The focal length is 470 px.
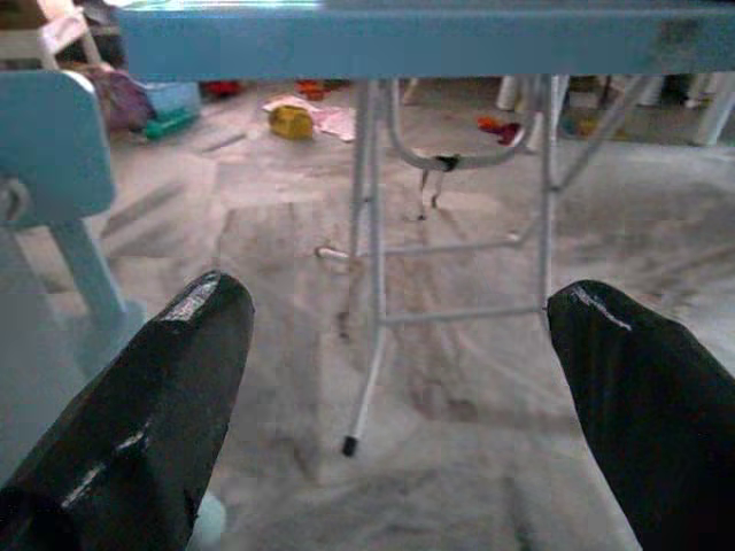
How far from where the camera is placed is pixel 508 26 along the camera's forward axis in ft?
1.033

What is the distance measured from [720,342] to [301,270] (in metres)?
0.996

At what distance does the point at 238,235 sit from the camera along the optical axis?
133.7cm

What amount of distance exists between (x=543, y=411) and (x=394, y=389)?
297mm

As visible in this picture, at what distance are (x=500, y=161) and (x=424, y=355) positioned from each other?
1.426 feet

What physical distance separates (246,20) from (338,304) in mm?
860

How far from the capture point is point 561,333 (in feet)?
0.317

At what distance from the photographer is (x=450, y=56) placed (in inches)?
12.71

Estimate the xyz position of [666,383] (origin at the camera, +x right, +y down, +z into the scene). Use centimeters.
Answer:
(4.3, 1.6, 6.5)

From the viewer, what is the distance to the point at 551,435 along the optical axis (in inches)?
34.27

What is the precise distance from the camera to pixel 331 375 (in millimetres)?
970

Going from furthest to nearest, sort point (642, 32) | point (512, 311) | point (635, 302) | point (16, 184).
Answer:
point (512, 311)
point (16, 184)
point (642, 32)
point (635, 302)

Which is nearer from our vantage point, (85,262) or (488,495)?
(85,262)

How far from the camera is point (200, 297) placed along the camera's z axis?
82 mm

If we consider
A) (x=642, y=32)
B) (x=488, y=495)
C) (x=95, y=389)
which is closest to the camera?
(x=95, y=389)

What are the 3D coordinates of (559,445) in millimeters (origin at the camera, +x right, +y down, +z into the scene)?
(357, 331, 856)

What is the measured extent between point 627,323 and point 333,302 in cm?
106.6

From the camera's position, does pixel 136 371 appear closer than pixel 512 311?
Yes

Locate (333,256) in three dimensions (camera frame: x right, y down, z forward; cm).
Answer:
(-9.0, -3.2, 118.7)

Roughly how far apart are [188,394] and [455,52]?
0.318 m

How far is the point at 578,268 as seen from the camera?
3.981 feet

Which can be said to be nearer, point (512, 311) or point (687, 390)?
point (687, 390)

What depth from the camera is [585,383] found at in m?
0.086
